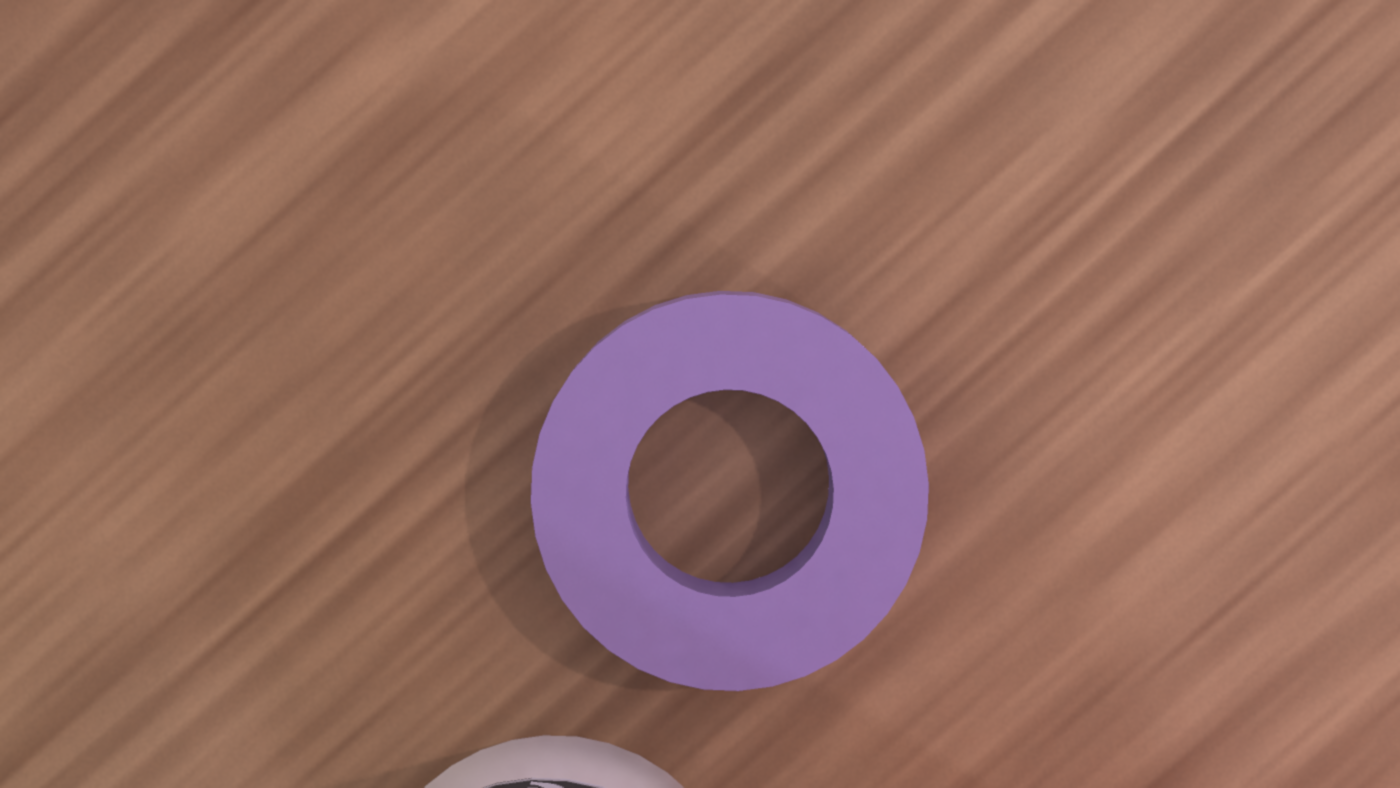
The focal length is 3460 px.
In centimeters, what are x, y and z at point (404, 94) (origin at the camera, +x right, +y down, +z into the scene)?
(-4.7, -4.7, 54.7)

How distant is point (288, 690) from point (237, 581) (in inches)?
0.76

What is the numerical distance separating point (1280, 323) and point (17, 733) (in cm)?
21.1

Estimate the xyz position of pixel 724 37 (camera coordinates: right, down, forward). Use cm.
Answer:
(0.4, -5.6, 54.6)

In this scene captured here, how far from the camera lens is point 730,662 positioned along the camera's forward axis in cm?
53.3

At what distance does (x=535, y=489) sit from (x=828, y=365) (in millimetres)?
49

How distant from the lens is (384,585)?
0.551 meters

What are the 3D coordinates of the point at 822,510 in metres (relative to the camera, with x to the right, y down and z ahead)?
(0.019, 0.019, 0.551)

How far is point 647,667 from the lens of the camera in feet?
1.749

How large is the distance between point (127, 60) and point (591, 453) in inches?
3.83

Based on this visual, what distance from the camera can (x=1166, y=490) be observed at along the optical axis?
551mm

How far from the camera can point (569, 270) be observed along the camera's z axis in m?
0.549

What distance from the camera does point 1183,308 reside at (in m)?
0.549

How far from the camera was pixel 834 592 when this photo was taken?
1.747 ft

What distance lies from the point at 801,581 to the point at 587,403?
0.043 m

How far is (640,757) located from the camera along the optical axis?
552 mm

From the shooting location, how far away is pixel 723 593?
536 millimetres
